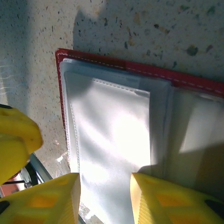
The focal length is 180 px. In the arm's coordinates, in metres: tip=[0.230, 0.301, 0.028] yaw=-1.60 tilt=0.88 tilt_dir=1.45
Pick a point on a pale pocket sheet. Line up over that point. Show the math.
Pale pocket sheet: pixel (111, 130)
Going straight down, the gripper lands at: (121, 171)
Error right in the image: about -0.007 m
Error up in the image: about 0.023 m
Image right, in the arm's axes = (cos(yaw), sin(yaw)) = (cos(-1.60), sin(-1.60)) = (-0.029, -1.000)
Image up, in the arm's axes = (-sin(yaw), cos(yaw)) = (1.000, -0.029)
Move = error right * image right + error up * image up = -0.007 * (-0.029, -1.000) + 0.023 * (1.000, -0.029) = (0.023, 0.006) m
Goal = tip + move = (0.230, 0.301) + (0.023, 0.006) = (0.253, 0.307) m
Length of the move = sqrt(0.023^2 + 0.006^2) = 0.024 m
Already lined up (within 0.02 m)? 0.024 >= 0.02, so no
